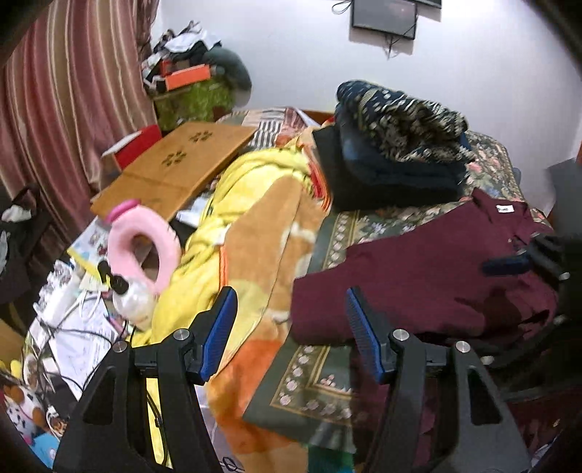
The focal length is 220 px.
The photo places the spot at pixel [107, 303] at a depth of 35.1 centimetres.
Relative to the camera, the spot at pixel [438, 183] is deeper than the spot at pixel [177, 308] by 8.4 centimetres.
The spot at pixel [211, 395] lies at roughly 18.3 centimetres from the camera.
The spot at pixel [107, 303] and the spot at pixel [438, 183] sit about 72.1 centimetres from each other.
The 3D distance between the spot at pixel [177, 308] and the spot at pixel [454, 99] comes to 178.8 centimetres.
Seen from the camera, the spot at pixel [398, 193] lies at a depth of 36.8 centimetres.
